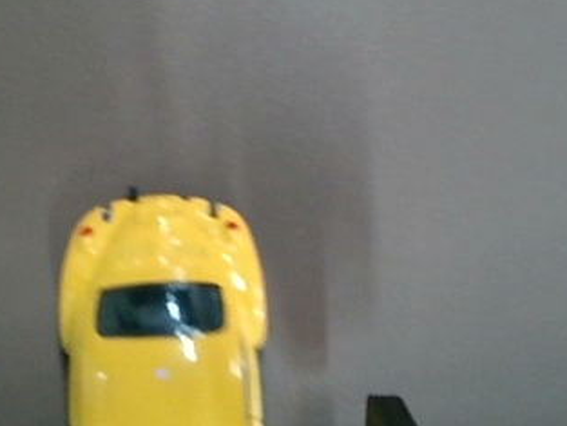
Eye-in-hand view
Looking at point x=241, y=294 and point x=341, y=294, the camera sits closer to point x=241, y=294.
Along the camera's viewing axis, point x=120, y=33 is 160 millimeters out.
Point x=348, y=240 has a depth from the camera of 176 millimeters.
The distance between the lens and point x=258, y=189 is 171 millimeters.
The distance separating point x=241, y=294 and point x=348, y=240 is roughly 39 millimeters.
